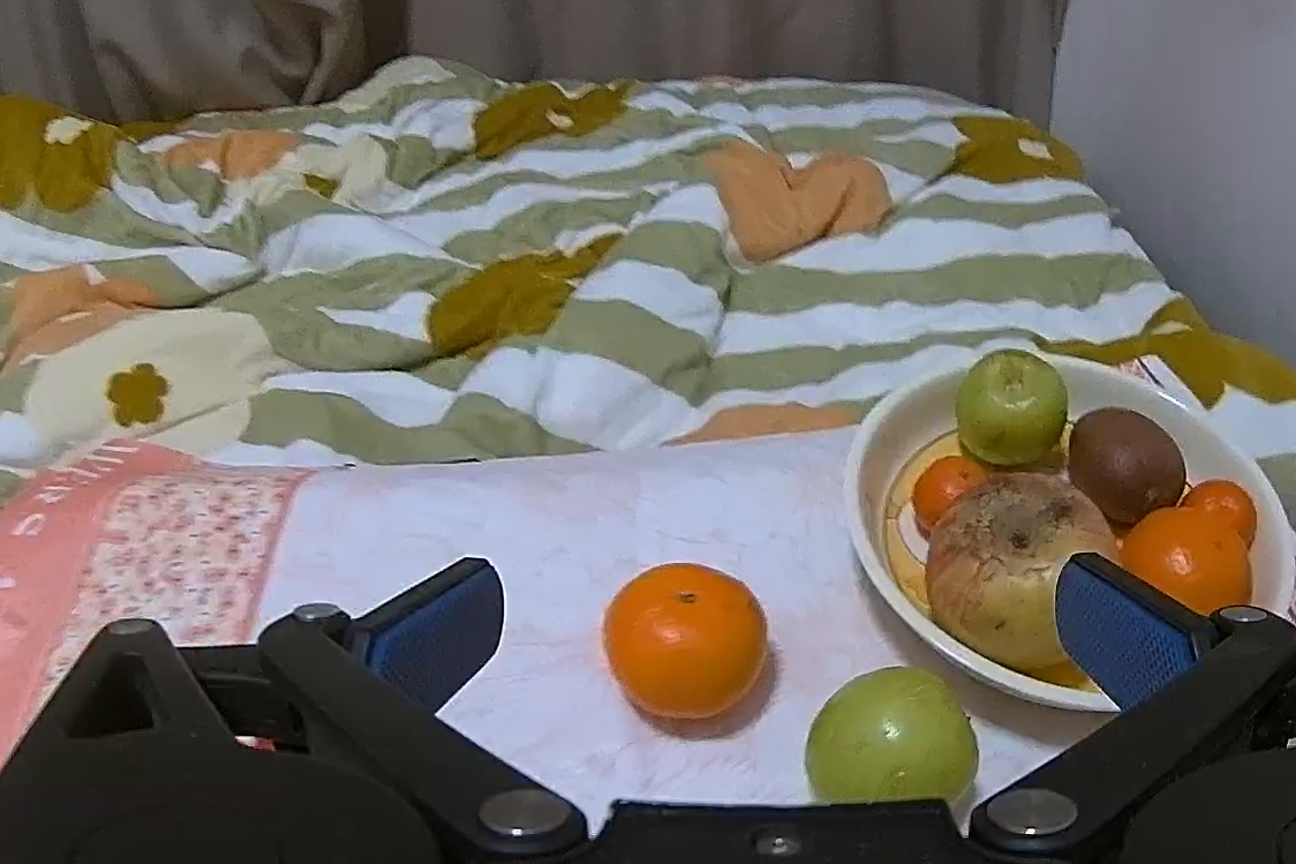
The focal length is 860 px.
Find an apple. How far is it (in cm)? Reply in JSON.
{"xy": [1012, 400], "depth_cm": 37.2}
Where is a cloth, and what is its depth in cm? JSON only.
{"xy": [436, 265], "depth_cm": 82.5}
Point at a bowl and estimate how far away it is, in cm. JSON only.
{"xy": [904, 432], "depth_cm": 39.0}
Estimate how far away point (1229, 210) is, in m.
0.963
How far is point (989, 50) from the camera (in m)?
1.437
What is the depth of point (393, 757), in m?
0.068
